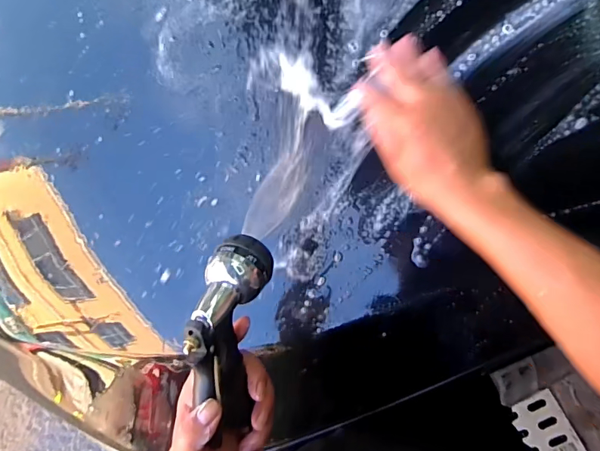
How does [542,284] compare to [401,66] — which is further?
[401,66]

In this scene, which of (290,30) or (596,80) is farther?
(290,30)

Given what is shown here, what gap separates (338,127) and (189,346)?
0.282 m

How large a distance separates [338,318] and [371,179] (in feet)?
0.539

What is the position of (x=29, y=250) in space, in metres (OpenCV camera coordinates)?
(-0.812, 0.076, 1.372)

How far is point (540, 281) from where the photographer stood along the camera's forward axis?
0.368 meters

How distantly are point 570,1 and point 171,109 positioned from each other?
455 millimetres

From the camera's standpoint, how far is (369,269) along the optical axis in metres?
0.507

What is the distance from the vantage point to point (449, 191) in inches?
16.43

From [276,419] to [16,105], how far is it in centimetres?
180.4

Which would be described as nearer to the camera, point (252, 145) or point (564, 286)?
point (564, 286)

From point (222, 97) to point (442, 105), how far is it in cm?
25.9

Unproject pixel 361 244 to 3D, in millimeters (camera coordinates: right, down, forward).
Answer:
(70, 22, 507)

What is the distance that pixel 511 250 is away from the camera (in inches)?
15.09

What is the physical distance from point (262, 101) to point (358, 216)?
0.575ft

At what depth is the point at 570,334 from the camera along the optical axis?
14.01 inches

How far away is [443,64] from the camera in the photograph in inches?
18.31

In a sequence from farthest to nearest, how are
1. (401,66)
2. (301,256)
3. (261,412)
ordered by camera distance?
(301,256)
(401,66)
(261,412)

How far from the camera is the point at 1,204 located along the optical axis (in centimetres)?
136.4

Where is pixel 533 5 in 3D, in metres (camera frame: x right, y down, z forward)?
(0.235, -0.221, 0.444)

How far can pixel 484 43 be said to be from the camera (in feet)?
1.508

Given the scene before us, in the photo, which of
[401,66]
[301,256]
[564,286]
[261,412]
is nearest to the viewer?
[564,286]

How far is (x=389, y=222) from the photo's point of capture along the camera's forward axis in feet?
1.622
